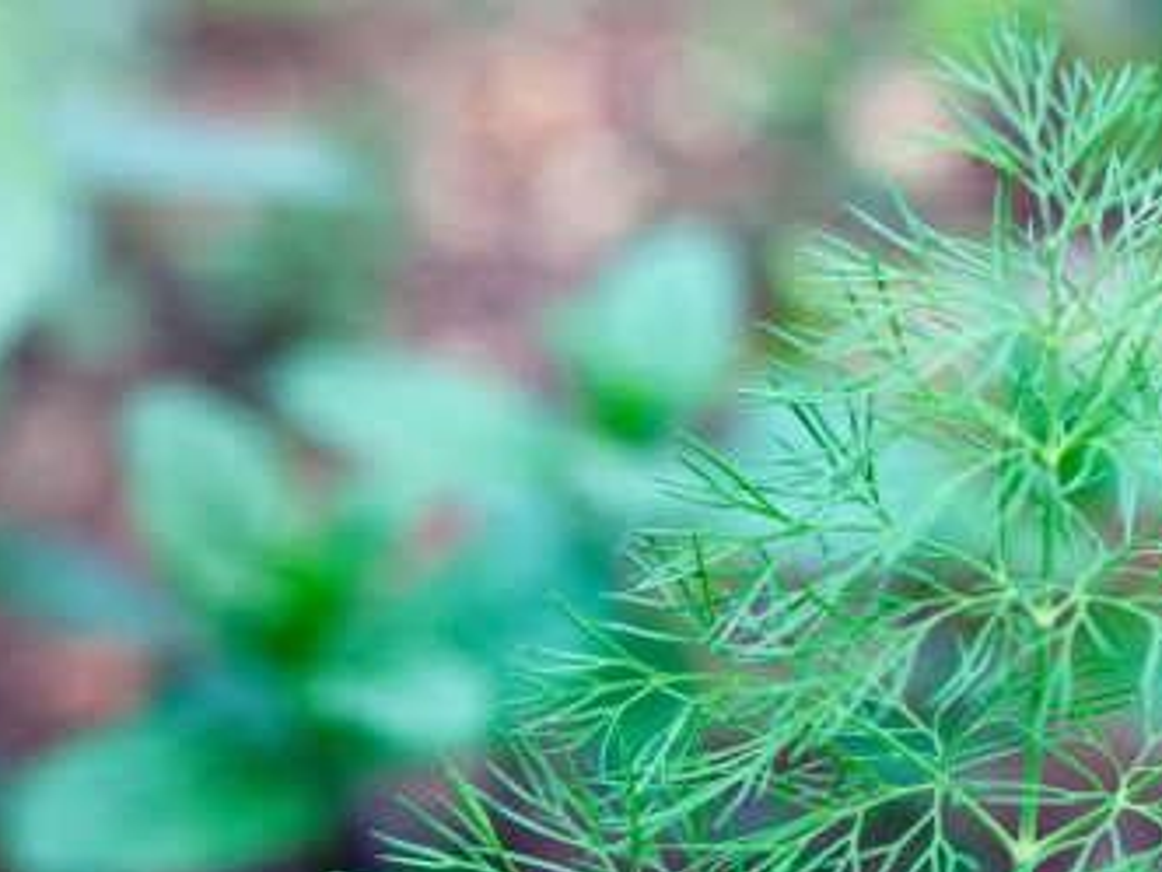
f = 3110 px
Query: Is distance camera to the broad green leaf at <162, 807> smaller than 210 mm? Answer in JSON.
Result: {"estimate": false}
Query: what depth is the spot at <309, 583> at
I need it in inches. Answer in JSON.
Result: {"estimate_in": 17.6}
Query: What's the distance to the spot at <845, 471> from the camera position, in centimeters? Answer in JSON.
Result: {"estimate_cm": 28.1}
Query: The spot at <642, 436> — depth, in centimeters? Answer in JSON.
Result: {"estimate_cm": 47.2}
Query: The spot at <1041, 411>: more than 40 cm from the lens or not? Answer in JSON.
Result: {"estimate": false}
